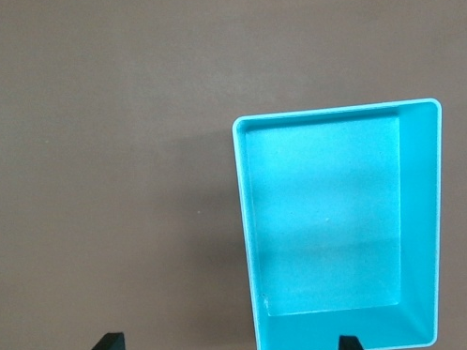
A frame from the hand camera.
For alignment with the teal bin at (x=338, y=183), what lateral step should the arm take? Use a full sentence. Answer: The sideways correction needed to align the end effector with the teal bin at (x=338, y=183) is 0.131 m to the right.
Forward distance along the approach axis, fingertips to the teal bin at (x=338, y=183)? Use a full sentence. Answer: The axial distance from the jaws to the teal bin at (x=338, y=183) is 0.375 m.
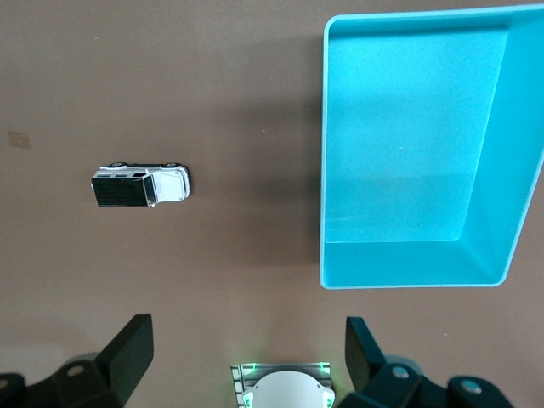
For alignment with the teal bin at (x=433, y=93), what lateral step should the arm take? Use a full sentence. Answer: The sideways correction needed to align the end effector with the teal bin at (x=433, y=93) is 0.220 m to the right.
Forward distance along the approach axis, fingertips to the teal bin at (x=433, y=93)? Use a full sentence. Answer: The axial distance from the jaws to the teal bin at (x=433, y=93) is 0.278 m.
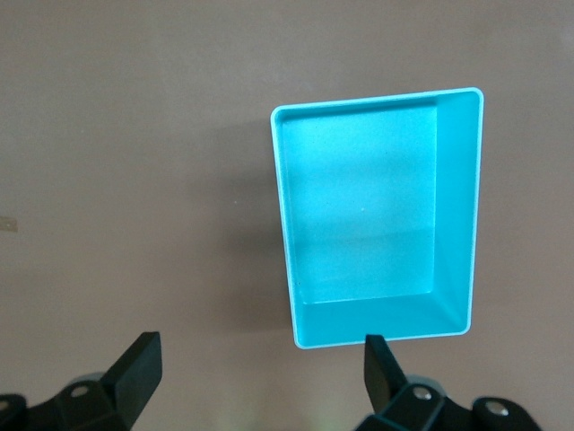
For alignment with the teal bin at (x=378, y=172), what lateral step should the arm take? Use a full sentence. Answer: The sideways correction needed to align the end effector with the teal bin at (x=378, y=172) is 0.144 m to the right.
Forward distance along the approach axis, fingertips to the teal bin at (x=378, y=172)? Use a full sentence. Answer: The axial distance from the jaws to the teal bin at (x=378, y=172) is 0.355 m.
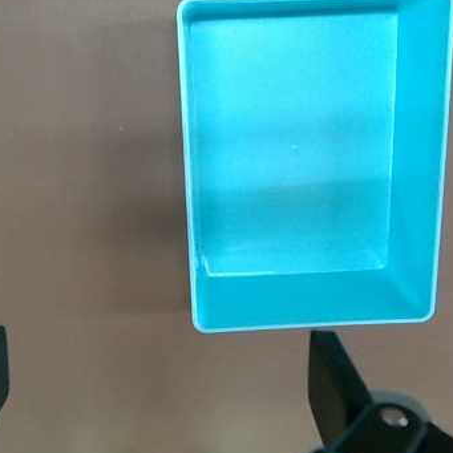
For alignment with the teal bin at (x=316, y=93), what lateral step should the arm take? Use a full sentence. Answer: The sideways correction needed to align the end effector with the teal bin at (x=316, y=93) is 0.144 m to the right.
Forward distance along the approach axis, fingertips to the teal bin at (x=316, y=93)? Use a full sentence. Answer: The axial distance from the jaws to the teal bin at (x=316, y=93) is 0.402 m.
